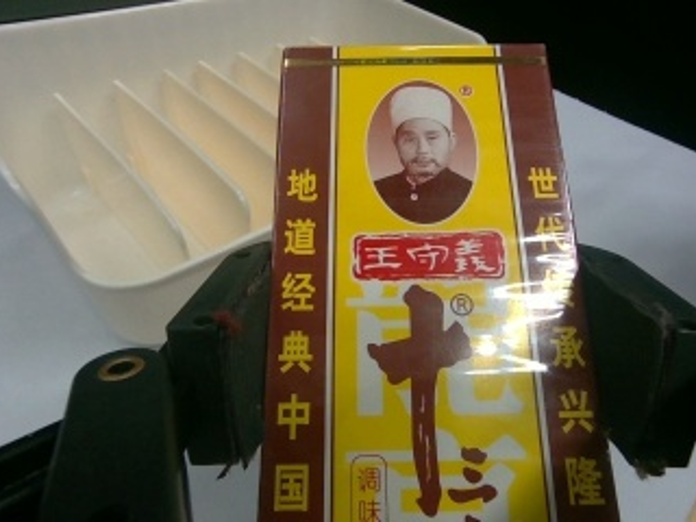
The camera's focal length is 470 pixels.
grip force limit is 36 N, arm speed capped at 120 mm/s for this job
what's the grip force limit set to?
The grip force limit is 36 N.
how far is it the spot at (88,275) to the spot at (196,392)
Roughly 12.7 centimetres.
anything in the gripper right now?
Yes, a yellow and brown box with Chinese writing is between its two dark jaws.
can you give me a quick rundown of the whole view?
Two dark gripper jaws are around a yellow and brown box printed with Chinese text and an oval portrait of a man in a white hat. Behind it is an off-white tray with a row of raised ribs. The surface below is pale, and the top right background is dark.
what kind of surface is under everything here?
It's a plain white or pale grey surface, with a dark area beyond it.
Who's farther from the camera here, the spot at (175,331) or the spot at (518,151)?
The spot at (518,151).
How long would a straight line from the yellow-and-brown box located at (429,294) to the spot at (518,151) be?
Roughly 3.3 centimetres.
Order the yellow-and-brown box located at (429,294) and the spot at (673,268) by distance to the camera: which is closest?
The yellow-and-brown box located at (429,294).
